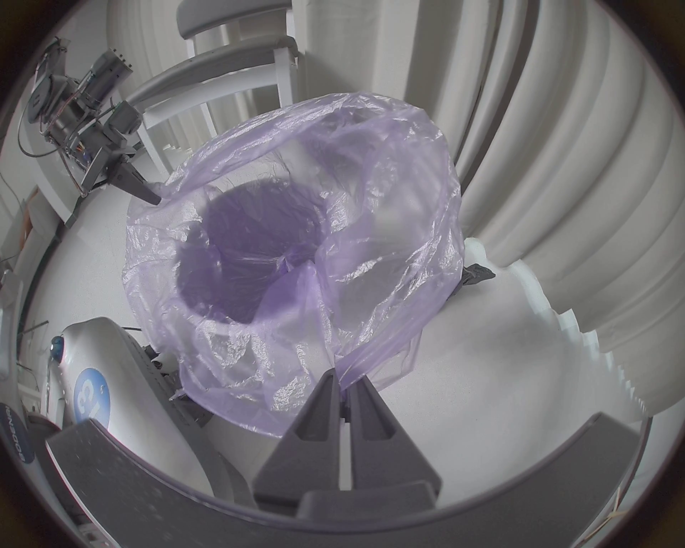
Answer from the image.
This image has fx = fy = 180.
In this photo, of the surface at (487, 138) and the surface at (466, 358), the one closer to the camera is the surface at (487, 138).
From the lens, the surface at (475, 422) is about 10.5 inches away.
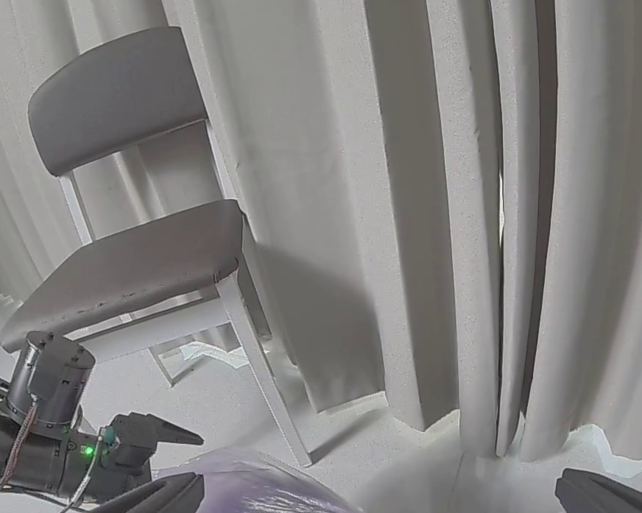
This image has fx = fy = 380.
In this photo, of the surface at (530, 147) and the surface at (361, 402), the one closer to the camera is the surface at (530, 147).
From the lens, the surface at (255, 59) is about 19.0 inches away.
